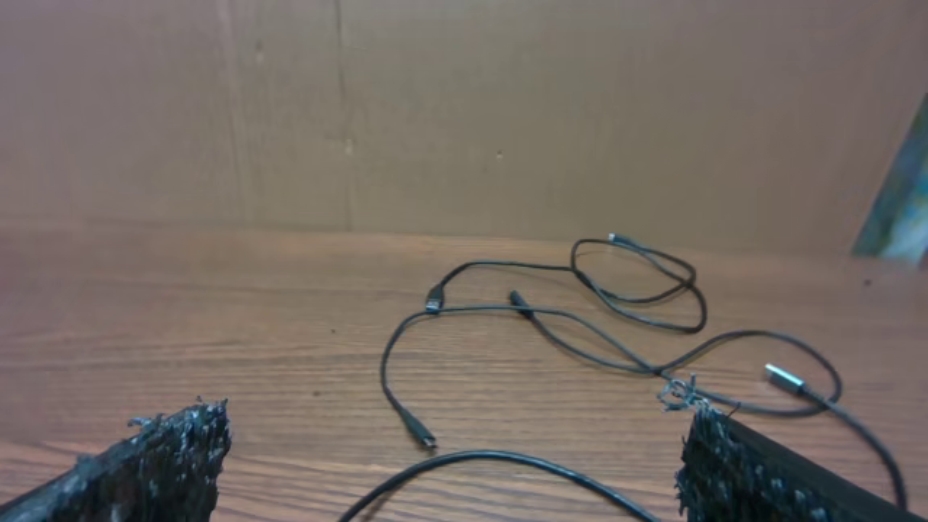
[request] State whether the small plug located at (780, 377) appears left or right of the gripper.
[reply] Right
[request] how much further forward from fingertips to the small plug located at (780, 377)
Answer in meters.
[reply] 0.233 m
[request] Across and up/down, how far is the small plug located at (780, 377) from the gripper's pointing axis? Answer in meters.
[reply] Right 0.257 m; down 0.172 m
